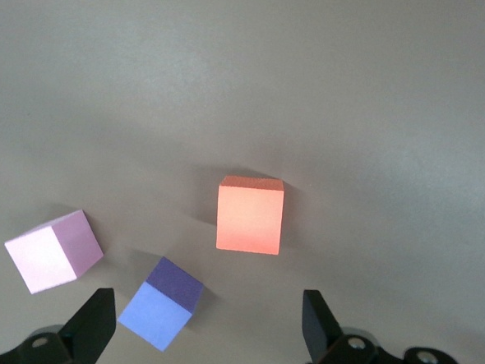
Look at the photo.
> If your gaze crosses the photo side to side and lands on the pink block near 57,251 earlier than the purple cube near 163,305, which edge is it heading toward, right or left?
right
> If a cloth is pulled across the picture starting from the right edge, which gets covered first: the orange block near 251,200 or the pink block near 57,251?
the orange block
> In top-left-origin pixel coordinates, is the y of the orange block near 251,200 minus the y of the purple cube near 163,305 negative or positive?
negative
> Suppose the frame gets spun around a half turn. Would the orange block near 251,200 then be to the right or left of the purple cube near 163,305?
left
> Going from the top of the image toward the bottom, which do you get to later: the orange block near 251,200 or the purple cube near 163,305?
the purple cube
